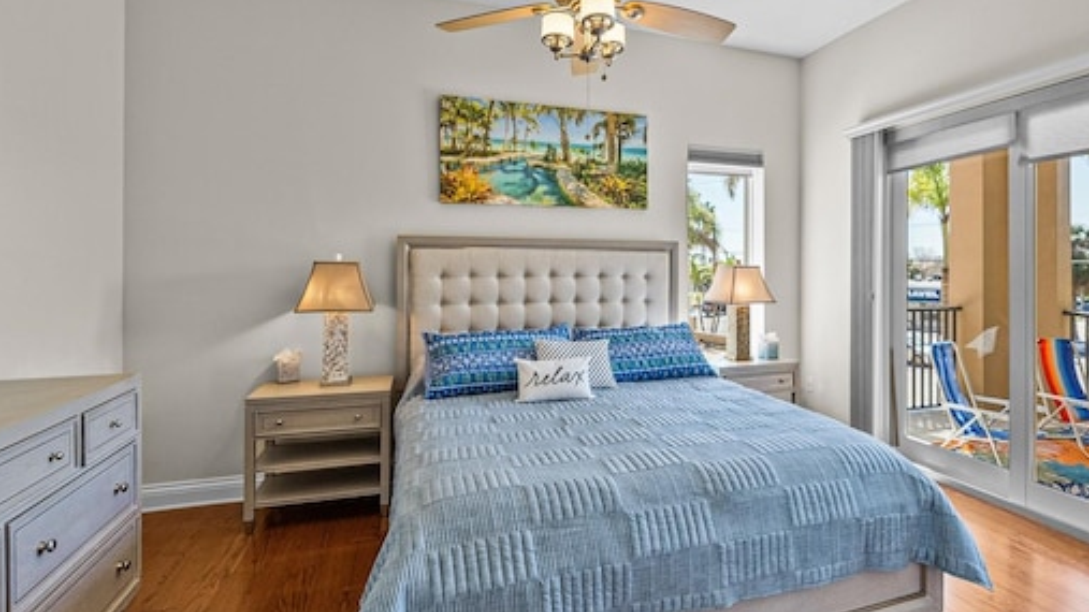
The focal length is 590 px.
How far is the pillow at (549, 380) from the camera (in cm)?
277.5
